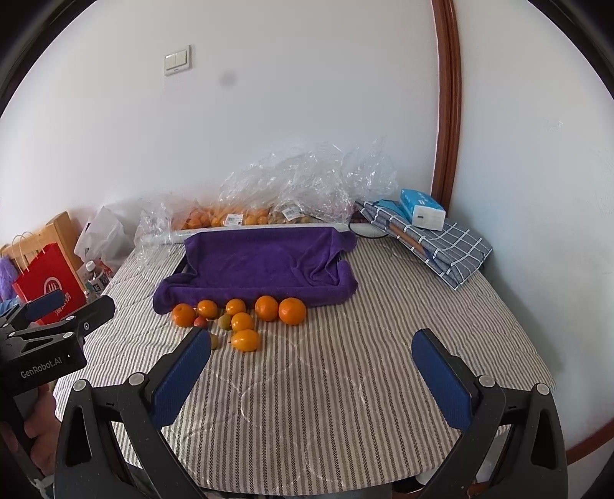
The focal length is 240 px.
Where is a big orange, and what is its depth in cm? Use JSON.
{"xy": [292, 311], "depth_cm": 34.3}
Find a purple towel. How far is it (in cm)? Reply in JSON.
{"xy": [297, 262], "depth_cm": 47.0}
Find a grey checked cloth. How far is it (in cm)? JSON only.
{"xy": [455, 251], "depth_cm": 46.9}
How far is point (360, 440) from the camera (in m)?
0.211
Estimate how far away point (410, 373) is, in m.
0.278
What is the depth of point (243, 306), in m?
0.364
